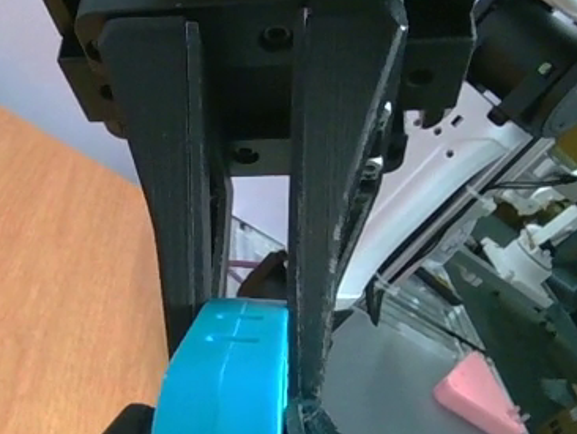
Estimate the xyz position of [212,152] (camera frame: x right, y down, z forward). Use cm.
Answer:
(-1.7, -1.5, 13.8)

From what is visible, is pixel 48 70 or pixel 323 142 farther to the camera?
pixel 48 70

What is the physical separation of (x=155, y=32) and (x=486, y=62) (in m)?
0.357

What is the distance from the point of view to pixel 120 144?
760mm

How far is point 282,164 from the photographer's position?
0.180 meters

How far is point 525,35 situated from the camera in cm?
42.1

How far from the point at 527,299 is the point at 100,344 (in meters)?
1.282

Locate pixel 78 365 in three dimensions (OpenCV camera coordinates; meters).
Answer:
(-0.170, 0.120, 0.483)

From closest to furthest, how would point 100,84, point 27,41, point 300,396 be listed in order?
point 300,396 → point 100,84 → point 27,41

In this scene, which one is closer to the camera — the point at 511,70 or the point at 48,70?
the point at 511,70

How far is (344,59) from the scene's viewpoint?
12.2 cm

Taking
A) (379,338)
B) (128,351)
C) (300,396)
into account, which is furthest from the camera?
(379,338)

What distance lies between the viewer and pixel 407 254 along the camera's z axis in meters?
0.877

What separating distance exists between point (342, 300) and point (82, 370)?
21.5 cm

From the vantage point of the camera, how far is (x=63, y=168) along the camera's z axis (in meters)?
0.676

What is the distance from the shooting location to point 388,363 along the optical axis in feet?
2.744

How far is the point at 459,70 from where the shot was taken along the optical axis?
6.27 inches

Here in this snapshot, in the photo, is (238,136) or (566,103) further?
(566,103)

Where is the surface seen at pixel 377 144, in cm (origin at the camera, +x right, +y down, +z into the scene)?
(2.1, -1.7, 15.0)

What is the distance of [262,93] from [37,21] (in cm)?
60.7

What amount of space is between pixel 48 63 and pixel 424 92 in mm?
634

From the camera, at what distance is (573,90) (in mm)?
415

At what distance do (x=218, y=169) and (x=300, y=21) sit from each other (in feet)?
0.138
